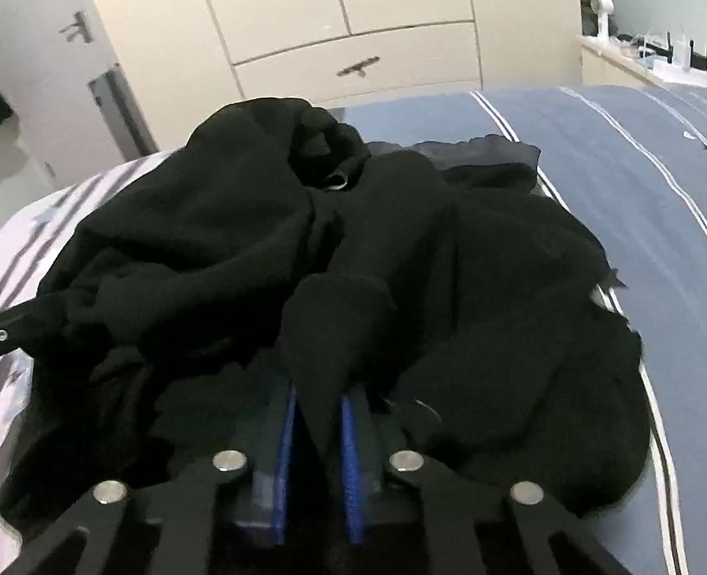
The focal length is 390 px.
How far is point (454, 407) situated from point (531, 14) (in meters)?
1.326

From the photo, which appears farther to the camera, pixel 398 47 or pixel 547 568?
pixel 398 47

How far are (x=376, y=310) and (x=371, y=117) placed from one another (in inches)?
19.89

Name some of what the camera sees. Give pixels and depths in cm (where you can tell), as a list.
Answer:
- cluttered shelf (654, 57)
- door (19, 3)
- crumpled black garment (203, 251): 14.4 cm

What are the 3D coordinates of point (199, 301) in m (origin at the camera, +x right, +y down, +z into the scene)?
(-0.051, 0.005, 0.124)

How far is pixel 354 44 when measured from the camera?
1051 millimetres

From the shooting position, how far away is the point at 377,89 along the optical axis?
1155 millimetres

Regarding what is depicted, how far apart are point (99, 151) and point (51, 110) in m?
0.432

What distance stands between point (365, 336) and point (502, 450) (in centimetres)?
6.2

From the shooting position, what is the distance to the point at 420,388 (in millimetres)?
126

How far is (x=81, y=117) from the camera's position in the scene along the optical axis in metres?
1.687

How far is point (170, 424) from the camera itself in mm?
127

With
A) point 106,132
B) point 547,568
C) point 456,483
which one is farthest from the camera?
point 106,132

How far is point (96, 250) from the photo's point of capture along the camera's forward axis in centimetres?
14.0

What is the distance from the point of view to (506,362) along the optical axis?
131mm

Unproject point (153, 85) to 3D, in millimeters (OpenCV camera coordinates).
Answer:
(-685, -710, 1105)

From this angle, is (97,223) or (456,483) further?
(97,223)

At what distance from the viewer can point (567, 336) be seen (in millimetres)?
140
